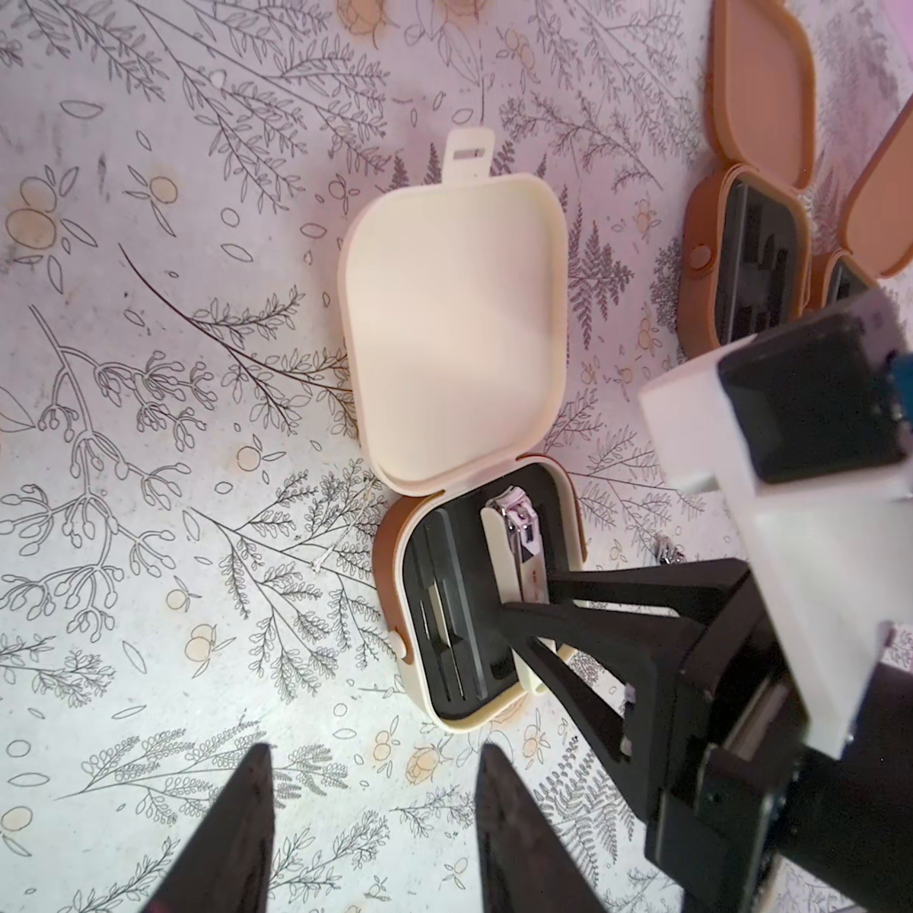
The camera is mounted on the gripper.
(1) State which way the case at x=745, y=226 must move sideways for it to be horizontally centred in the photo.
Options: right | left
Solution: left
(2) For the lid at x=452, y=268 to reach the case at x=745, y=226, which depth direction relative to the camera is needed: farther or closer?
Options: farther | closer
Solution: farther
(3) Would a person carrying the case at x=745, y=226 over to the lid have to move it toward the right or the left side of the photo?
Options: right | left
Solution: left
